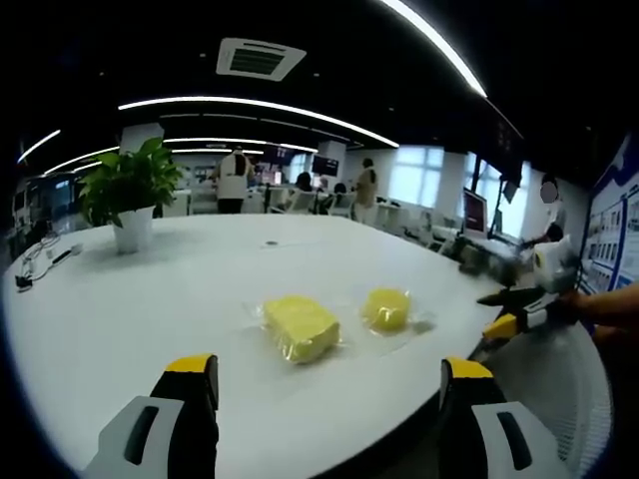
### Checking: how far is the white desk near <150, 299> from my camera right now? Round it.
Roughly 27 centimetres

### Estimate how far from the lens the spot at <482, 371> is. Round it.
Roughly 7 centimetres

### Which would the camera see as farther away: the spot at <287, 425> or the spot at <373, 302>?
The spot at <373, 302>

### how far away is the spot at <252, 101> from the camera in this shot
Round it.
Roughly 281 centimetres

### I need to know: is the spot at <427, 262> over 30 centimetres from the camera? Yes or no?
Yes

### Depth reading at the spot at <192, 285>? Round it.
Roughly 35 centimetres

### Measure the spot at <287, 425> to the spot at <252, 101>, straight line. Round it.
Roughly 429 centimetres

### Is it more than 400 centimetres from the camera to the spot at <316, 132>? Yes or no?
Yes

